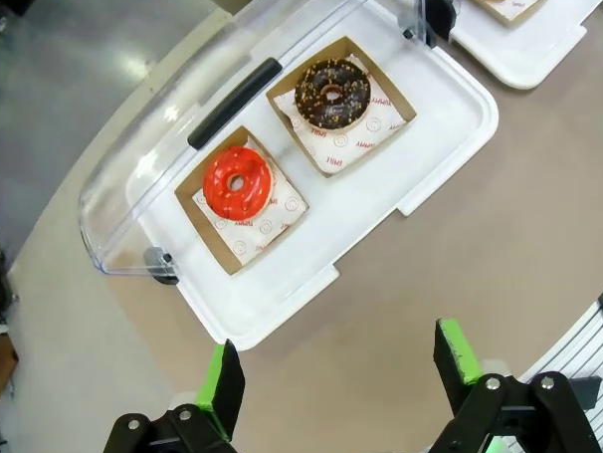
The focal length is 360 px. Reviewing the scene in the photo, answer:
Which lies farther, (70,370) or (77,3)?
(77,3)

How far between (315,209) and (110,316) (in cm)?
154.3

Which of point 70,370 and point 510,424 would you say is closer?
point 510,424

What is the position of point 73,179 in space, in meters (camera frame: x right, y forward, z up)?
(-1.259, 1.705, 0.261)

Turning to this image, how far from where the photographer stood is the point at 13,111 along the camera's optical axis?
2023 mm

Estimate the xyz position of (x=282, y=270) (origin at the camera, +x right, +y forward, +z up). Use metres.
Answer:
(-0.024, 0.442, -0.054)

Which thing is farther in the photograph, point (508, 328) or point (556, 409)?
point (508, 328)

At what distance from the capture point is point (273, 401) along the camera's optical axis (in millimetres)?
441

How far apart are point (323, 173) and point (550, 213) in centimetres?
28.6

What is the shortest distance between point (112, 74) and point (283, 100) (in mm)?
1770

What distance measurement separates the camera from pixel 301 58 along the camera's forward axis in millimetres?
439

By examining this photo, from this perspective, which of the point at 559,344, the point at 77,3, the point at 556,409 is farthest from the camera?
the point at 77,3

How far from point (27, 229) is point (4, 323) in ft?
2.378

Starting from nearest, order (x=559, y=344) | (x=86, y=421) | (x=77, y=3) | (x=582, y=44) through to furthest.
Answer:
(x=582, y=44)
(x=559, y=344)
(x=86, y=421)
(x=77, y=3)

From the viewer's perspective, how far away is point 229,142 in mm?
446

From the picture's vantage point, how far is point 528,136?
37.8 centimetres

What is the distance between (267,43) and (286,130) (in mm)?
190

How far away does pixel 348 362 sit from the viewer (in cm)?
42.0

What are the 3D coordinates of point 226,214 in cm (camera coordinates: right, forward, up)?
(-9.2, 43.6, 1.5)

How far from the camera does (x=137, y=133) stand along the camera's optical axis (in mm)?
317

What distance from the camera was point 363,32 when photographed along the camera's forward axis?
42.2cm

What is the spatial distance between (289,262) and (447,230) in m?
0.195

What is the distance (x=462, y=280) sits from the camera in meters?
0.393
